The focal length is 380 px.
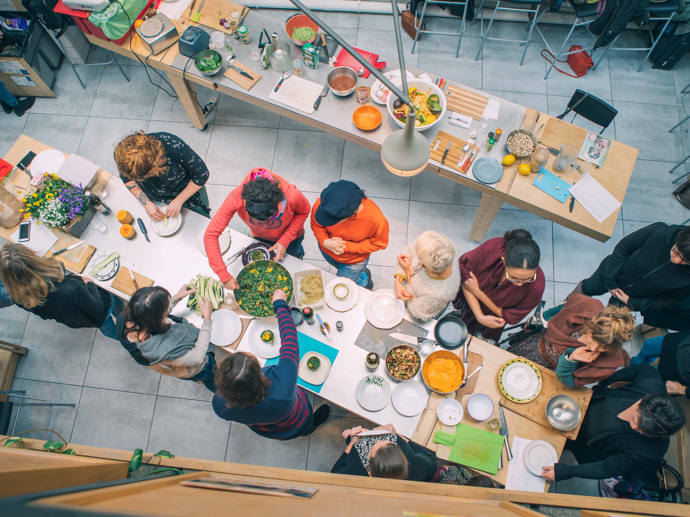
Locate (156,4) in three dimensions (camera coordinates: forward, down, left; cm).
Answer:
(378, -255, 189)

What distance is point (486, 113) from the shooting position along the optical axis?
3.39 metres

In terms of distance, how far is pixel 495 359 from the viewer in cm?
263

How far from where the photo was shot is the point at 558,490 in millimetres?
3137

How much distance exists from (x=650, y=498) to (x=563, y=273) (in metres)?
1.99

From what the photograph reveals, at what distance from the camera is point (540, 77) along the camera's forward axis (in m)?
4.66

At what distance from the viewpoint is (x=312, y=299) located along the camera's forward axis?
2710 mm

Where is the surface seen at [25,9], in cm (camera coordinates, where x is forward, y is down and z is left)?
(446, -295, 379)

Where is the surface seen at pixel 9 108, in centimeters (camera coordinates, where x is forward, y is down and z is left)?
(458, -183, 408)

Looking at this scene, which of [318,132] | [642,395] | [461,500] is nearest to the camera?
[461,500]

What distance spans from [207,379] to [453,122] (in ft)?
9.77

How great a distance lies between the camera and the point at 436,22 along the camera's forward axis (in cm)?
501

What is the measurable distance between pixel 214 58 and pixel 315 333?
108 inches

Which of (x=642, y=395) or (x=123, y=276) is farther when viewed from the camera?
(x=123, y=276)

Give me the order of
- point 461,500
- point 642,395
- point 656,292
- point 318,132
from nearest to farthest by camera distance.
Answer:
point 461,500
point 642,395
point 656,292
point 318,132

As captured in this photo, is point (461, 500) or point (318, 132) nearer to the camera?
point (461, 500)

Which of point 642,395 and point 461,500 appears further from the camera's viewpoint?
point 642,395

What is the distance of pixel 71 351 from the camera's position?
369 centimetres

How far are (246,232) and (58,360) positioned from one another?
7.18 feet

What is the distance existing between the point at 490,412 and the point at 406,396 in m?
0.55

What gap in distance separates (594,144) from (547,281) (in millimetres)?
1340

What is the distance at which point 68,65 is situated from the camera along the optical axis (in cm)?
485

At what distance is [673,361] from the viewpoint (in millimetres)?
2549
